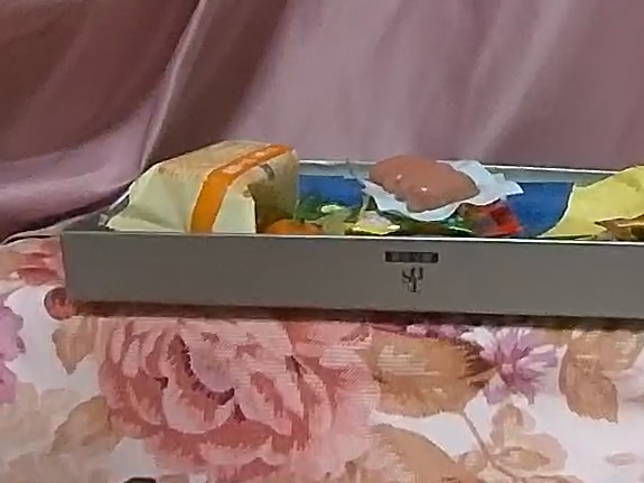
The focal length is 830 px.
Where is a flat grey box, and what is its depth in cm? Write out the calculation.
Location: (414, 277)
Endpoints: (411, 313), (414, 237)
Size in pixels = sqrt((414 - 411)**2 + (313 - 237)**2) = 76 px
Real size ~ 3.6 cm
Depth = focal length * real size / size in pixels = 830 * 3.6 / 76 = 39.3 cm
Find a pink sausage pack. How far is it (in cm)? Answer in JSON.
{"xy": [420, 182], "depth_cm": 39.4}
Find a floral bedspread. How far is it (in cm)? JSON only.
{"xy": [431, 406], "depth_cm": 38.9}
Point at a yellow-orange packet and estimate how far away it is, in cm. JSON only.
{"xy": [207, 187], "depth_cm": 39.5}
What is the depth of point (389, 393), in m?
0.390
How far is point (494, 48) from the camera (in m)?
0.632
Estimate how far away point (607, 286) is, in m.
0.371
